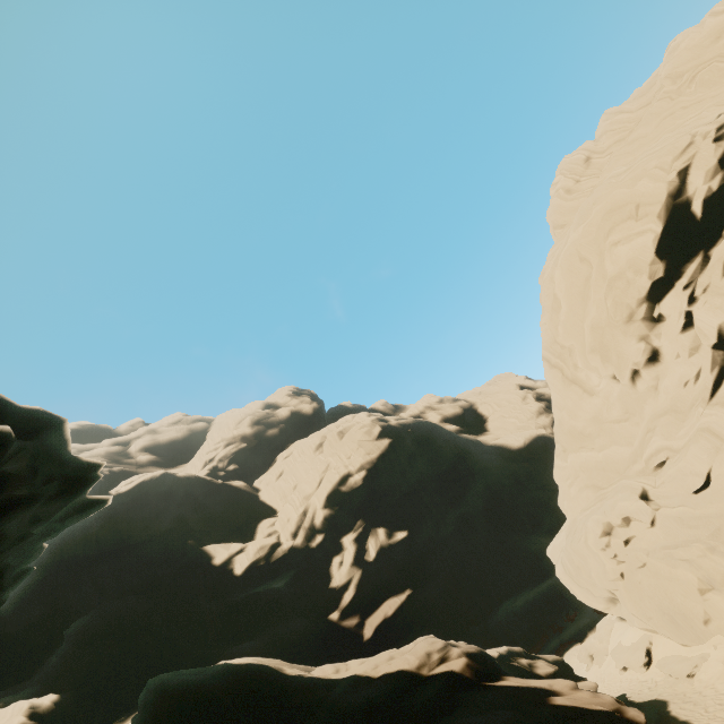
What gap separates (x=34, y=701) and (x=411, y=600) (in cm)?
3333

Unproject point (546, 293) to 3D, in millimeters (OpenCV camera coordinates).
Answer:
(14697, -5439, 28766)

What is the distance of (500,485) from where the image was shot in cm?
5969

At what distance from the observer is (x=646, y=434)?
21.4 m

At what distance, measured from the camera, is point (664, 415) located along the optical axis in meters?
20.6

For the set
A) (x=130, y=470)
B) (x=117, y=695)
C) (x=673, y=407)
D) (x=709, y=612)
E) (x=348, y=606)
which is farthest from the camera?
(x=130, y=470)

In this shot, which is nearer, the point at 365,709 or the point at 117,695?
the point at 365,709

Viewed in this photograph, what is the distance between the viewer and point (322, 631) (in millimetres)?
37062

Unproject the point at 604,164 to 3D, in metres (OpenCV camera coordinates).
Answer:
(23.40, -19.03, 34.91)

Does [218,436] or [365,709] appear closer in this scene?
[365,709]

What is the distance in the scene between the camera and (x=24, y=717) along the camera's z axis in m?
24.9

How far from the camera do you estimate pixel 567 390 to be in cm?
2739

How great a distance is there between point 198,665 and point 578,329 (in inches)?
1715

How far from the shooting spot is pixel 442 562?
148 feet

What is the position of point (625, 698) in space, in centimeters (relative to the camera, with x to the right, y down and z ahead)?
(1174, 1502, 1616)

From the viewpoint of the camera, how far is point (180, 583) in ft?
139

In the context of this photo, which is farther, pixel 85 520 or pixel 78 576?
pixel 85 520

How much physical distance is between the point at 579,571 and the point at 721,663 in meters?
9.05

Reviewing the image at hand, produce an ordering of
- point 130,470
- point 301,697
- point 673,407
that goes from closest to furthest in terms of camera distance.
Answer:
point 301,697, point 673,407, point 130,470

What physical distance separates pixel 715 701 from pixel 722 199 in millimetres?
23313

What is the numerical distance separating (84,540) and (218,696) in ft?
164

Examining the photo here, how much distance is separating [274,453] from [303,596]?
98.6 feet

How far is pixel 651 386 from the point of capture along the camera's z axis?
71.2 feet
